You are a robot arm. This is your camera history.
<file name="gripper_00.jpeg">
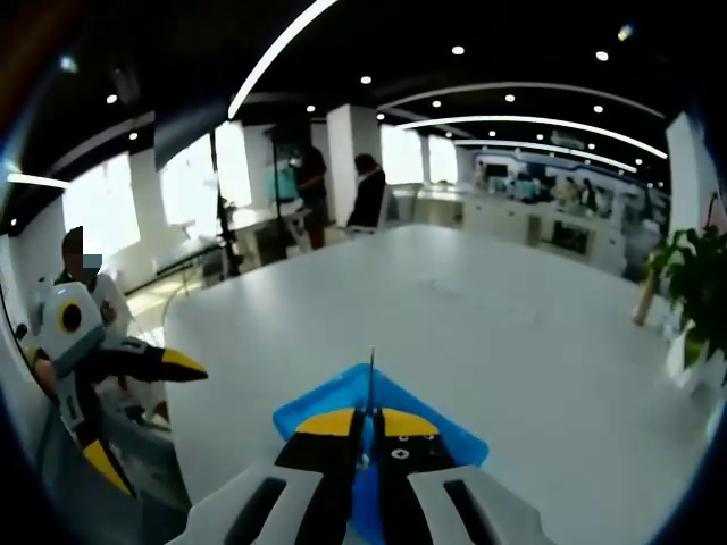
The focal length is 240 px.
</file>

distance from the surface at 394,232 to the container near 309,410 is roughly 0.931 m
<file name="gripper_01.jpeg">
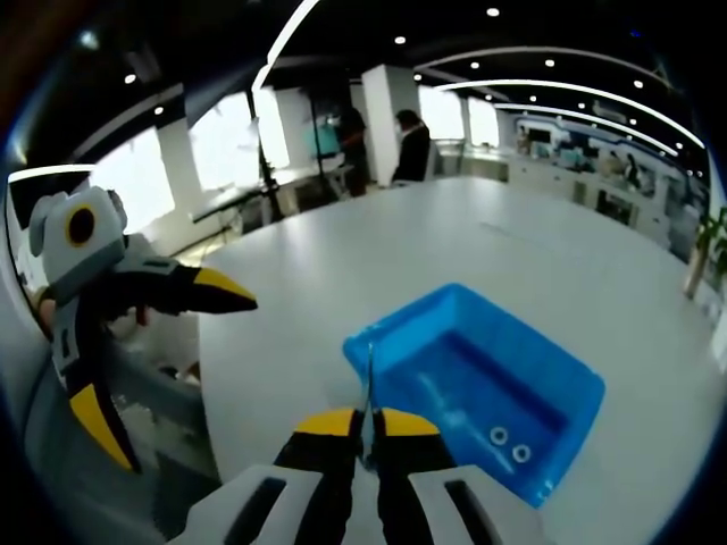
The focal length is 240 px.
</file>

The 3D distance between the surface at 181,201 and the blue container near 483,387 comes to 4.454 m.
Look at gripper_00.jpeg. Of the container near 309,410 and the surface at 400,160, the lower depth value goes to the container near 309,410.
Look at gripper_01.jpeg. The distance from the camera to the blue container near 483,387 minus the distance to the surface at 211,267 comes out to -0.307 m.
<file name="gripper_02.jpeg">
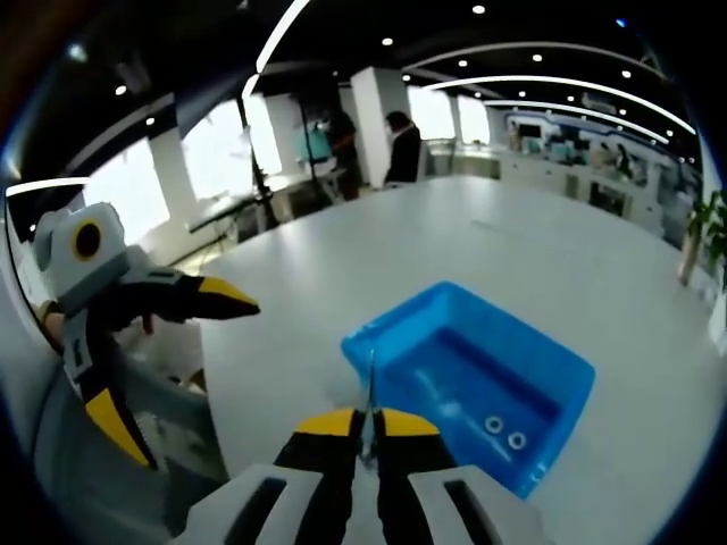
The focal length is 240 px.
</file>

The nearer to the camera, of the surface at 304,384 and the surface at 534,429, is the surface at 534,429.
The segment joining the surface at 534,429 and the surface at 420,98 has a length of 5.469 m.
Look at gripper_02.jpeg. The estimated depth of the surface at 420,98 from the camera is 3.669 m.
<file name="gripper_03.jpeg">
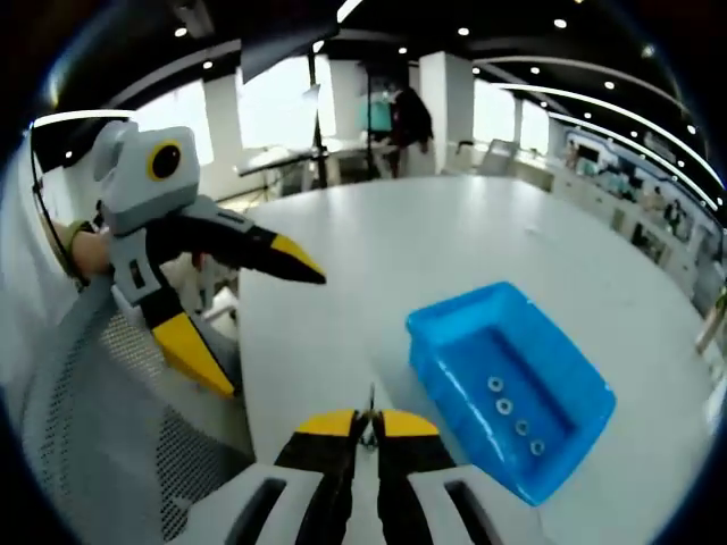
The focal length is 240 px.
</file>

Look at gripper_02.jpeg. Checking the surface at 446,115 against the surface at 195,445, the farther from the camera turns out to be the surface at 446,115.
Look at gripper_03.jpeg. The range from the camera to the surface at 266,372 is 0.203 m.
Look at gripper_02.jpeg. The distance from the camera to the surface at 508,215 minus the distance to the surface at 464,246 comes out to 0.115 m.
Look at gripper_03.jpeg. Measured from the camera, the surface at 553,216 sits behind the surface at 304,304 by 0.264 m.
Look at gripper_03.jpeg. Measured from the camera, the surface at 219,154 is 2.988 m away.
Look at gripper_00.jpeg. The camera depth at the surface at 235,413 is 0.250 m.
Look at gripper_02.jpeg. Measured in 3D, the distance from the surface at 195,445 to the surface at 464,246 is 0.481 m.
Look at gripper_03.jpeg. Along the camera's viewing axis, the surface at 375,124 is 1.577 m out.
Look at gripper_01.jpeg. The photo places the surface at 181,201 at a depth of 2.913 m.
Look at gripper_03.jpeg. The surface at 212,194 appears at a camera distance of 3.338 m.
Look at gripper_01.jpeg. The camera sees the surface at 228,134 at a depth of 2.791 m.
